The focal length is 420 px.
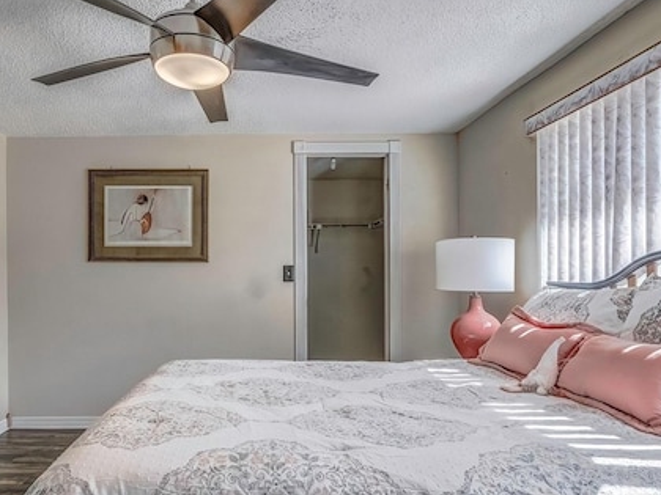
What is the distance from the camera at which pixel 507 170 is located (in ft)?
9.43

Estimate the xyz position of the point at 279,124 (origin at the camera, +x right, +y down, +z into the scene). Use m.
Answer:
(-0.40, -0.90, 3.22)

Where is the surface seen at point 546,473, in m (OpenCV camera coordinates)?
(0.48, 0.51, 0.94)

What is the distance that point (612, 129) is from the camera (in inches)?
80.7

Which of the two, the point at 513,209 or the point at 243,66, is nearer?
the point at 243,66

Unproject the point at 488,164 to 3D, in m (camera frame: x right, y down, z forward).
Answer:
(1.09, -0.57, 3.09)

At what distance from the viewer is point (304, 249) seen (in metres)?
3.33

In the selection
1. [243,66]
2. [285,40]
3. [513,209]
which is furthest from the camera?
[513,209]

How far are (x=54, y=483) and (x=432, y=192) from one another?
10.2ft

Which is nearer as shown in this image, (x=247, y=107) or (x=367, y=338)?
(x=247, y=107)

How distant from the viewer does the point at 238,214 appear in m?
3.31

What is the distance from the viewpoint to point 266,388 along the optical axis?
159cm

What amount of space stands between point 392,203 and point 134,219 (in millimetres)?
2029

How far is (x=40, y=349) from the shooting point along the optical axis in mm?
3125

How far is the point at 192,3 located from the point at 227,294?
7.19ft

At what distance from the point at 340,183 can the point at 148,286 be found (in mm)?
2352

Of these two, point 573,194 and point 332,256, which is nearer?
point 573,194

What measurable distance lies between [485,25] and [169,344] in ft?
9.41

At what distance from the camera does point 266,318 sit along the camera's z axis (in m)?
3.28

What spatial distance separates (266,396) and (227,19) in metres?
1.29

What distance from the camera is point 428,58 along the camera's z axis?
2305 millimetres

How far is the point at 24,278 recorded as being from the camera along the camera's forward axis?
3.16m

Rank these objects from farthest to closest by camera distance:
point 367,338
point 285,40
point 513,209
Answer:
point 367,338 → point 513,209 → point 285,40
